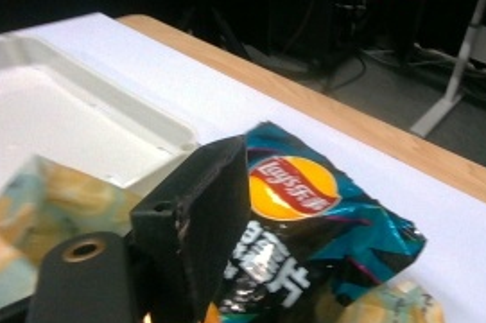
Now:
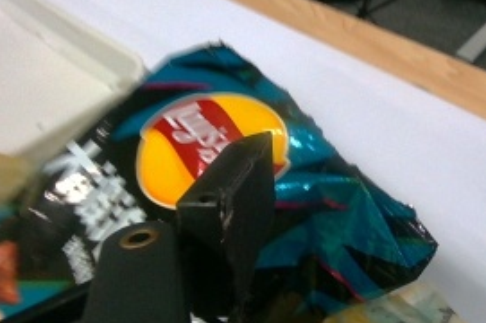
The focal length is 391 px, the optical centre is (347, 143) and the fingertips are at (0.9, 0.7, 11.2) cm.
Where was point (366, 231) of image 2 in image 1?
[384, 237]
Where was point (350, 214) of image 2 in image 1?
[374, 227]
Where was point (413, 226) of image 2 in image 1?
[412, 232]
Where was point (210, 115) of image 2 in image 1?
[287, 169]
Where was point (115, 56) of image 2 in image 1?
[168, 125]
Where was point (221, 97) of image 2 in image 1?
[290, 158]
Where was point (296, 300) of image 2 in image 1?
[333, 288]
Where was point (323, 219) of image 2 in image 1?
[358, 231]
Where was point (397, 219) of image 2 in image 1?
[402, 229]
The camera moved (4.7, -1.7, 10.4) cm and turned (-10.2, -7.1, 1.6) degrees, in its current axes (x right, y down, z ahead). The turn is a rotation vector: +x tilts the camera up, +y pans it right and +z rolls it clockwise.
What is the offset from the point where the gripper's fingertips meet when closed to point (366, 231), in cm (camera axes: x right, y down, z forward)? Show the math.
In image 1: (384, 237)
Lens distortion: small
With the camera's turn undone = (384, 237) rotated by (10.2, 7.1, -1.6) degrees = (434, 165)
Parallax in x = 434 - 366 = 68 px
Pixels from centre = 434 - 347 = 87 px
Depth = (focal length * move right - pixels from centre * move ahead) / parallax = (391 * 4.7 - 87 * 10.4) / 68 = (1837.7 - 904.8) / 68 = 932.9 / 68 = 13.7 cm
Right of the camera = (x - centre x) * depth / focal length = (366 - 347) * 13.7 / 391 = 0.7 cm
Down from the camera = (y - centre y) * depth / focal length = (231 - 143) * 13.7 / 391 = 3.1 cm
From the fingertips = (right, down, depth) - fingertips = (0.7, 3.1, 13.7) - (0.9, 0.7, 11.2) = (-0.2, 2.4, 2.5) cm
Between the fingers? no
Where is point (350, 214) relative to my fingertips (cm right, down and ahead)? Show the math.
In image 1: (374, 227)
Lens distortion: small
With the camera's turn undone = (374, 227) rotated by (10.2, 7.1, -1.6) degrees = (424, 155)
Parallax in x = 424 - 350 = 74 px
Pixels from centre = 424 - 347 = 77 px
Depth = (focal length * move right - pixels from centre * move ahead) / parallax = (391 * 4.7 - 77 * 10.4) / 74 = (1837.7 - 800.8) / 74 = 1036.9 / 74 = 14.0 cm
Right of the camera = (x - centre x) * depth / focal length = (350 - 347) * 14.0 / 391 = 0.1 cm
Down from the camera = (y - centre y) * depth / focal length = (214 - 143) * 14.0 / 391 = 2.5 cm
From the fingertips = (right, down, depth) - fingertips = (0.1, 2.5, 14.0) - (0.9, 0.7, 11.2) = (-0.8, 1.8, 2.8) cm
Between the fingers? no
